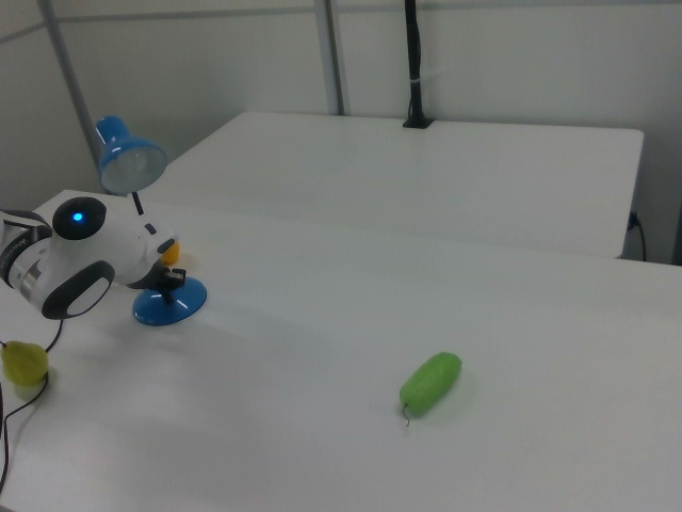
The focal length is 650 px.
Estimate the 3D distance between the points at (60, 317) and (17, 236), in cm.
12.9
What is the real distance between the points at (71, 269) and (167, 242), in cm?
17.3
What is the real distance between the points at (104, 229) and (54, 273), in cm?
9.1
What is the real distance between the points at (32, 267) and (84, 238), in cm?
9.5
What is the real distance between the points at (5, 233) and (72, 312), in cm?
14.2
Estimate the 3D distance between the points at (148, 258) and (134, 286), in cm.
8.2
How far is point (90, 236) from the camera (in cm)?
87.8
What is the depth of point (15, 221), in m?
0.917
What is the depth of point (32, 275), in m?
0.898
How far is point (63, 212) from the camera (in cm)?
88.9
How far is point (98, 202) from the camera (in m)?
0.906
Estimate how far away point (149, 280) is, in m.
1.068
